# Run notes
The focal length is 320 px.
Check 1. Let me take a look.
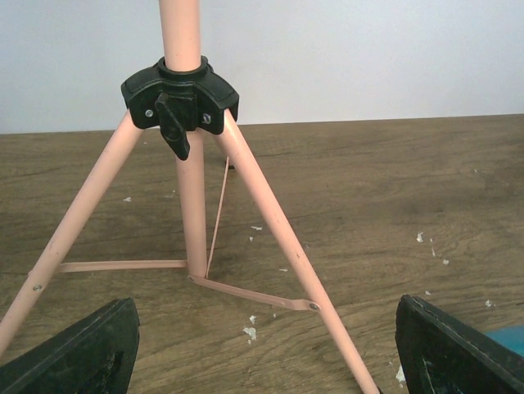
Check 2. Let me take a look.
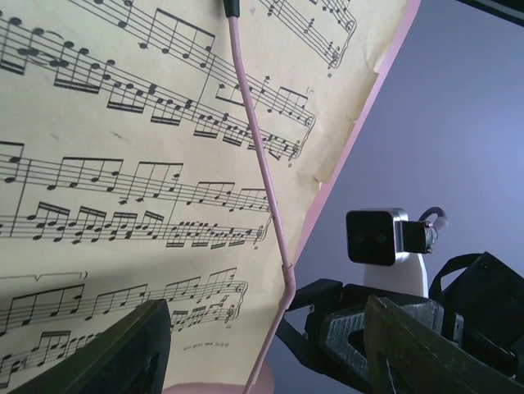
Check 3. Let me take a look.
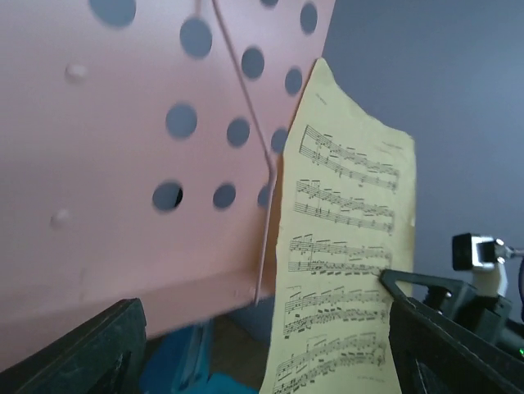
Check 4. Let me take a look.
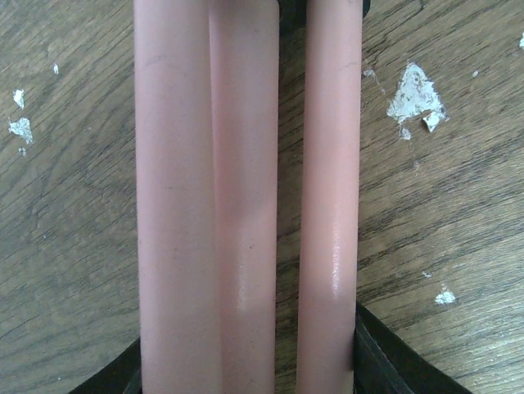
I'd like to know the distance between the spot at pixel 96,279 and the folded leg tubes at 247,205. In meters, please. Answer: 0.093
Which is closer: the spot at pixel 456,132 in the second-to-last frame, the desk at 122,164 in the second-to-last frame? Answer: desk at 122,164 in the second-to-last frame
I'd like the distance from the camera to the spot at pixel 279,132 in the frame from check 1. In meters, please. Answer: 0.590
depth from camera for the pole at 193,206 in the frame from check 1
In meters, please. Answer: 0.247
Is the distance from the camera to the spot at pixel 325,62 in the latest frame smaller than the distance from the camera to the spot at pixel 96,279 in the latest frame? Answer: yep
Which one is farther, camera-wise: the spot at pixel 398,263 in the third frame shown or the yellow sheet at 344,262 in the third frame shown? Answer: spot at pixel 398,263 in the third frame shown
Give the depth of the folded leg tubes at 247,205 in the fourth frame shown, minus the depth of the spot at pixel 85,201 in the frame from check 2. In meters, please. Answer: -0.026
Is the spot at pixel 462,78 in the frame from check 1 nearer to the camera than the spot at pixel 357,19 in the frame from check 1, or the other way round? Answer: spot at pixel 357,19 in the frame from check 1
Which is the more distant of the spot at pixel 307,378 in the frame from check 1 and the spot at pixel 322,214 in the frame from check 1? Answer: spot at pixel 322,214 in the frame from check 1
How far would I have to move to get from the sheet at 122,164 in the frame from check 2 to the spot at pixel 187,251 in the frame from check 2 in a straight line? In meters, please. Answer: 0.051
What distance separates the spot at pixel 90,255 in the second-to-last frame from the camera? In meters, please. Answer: 0.150
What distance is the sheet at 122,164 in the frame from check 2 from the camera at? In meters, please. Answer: 0.105
